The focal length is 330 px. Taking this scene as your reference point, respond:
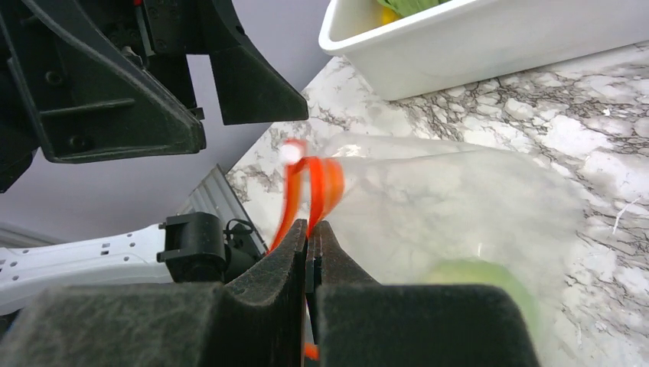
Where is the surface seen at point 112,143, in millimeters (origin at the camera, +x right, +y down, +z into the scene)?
(-102, -20, 157)

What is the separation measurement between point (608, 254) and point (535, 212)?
0.223 ft

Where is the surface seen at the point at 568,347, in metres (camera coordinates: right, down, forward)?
(0.203, 0.136, 0.275)

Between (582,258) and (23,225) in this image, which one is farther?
(23,225)

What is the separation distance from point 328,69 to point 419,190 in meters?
0.35

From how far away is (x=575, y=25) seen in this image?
33.6cm

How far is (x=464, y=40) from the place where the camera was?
0.37m

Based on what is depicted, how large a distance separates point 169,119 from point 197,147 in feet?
0.05

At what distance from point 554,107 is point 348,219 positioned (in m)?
0.28

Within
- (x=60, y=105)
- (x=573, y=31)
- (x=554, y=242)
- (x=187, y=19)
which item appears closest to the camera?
(x=60, y=105)

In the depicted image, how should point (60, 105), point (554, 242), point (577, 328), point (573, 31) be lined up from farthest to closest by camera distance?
point (573, 31)
point (554, 242)
point (577, 328)
point (60, 105)

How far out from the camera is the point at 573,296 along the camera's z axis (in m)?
0.29

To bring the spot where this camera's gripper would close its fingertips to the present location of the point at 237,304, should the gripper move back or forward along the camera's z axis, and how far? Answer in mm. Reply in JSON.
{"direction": "back", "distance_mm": 112}

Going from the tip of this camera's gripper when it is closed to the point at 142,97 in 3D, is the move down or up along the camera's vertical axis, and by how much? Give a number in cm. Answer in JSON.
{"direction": "up", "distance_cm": 5.5}

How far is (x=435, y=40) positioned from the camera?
374 mm

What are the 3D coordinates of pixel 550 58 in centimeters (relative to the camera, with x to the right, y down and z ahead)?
(26.1, -14.9, 38.2)

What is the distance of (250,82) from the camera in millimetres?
215

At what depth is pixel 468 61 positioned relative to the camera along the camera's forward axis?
402 mm

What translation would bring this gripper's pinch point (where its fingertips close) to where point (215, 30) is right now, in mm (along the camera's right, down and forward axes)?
(-67, -121, 68)

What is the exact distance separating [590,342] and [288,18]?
0.63m

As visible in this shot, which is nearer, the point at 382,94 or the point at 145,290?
the point at 145,290

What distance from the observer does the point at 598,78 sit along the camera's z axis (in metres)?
0.36

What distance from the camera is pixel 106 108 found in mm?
150

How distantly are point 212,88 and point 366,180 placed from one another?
358 millimetres

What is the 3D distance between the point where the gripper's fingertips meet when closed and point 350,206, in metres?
0.32

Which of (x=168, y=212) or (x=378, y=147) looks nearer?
(x=378, y=147)

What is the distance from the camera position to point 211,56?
22.5 cm
